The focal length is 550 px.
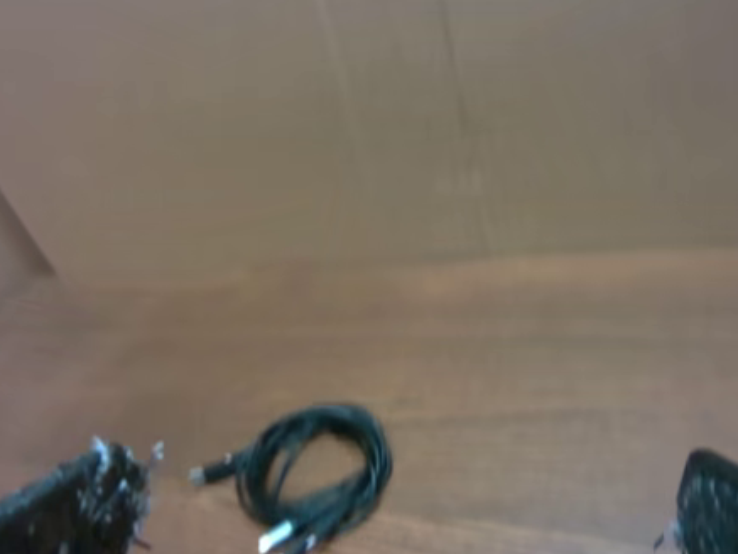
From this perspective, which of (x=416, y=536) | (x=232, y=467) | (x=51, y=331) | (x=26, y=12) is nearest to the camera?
(x=416, y=536)

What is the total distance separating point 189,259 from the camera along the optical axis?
92.0 cm

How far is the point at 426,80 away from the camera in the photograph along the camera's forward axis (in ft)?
2.012

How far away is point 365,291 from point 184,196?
0.327 m

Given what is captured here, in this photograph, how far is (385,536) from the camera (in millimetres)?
424

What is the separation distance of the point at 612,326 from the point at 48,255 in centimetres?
98.1

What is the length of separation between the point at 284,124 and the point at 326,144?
0.060 m

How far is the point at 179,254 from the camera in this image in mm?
920

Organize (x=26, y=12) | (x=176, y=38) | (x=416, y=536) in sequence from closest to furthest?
(x=416, y=536) < (x=176, y=38) < (x=26, y=12)

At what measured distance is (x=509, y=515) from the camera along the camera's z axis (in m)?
0.407

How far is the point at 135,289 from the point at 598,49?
76.0cm

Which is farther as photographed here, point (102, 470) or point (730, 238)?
point (730, 238)

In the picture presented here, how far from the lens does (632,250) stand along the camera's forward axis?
0.634m

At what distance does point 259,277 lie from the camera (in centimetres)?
83.5

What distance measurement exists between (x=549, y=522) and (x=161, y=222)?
2.398 feet

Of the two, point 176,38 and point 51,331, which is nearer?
point 176,38

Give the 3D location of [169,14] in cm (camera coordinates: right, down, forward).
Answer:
(-23.9, -31.8, 68.0)

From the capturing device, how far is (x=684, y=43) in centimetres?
50.0

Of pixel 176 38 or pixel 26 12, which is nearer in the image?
pixel 176 38

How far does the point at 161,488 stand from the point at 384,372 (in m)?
0.239

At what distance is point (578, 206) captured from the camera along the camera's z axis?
0.633 m

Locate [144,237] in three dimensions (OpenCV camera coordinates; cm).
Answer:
(-36.4, -6.5, 92.6)

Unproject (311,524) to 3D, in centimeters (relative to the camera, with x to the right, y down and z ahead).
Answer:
(-4.5, 19.8, 44.4)
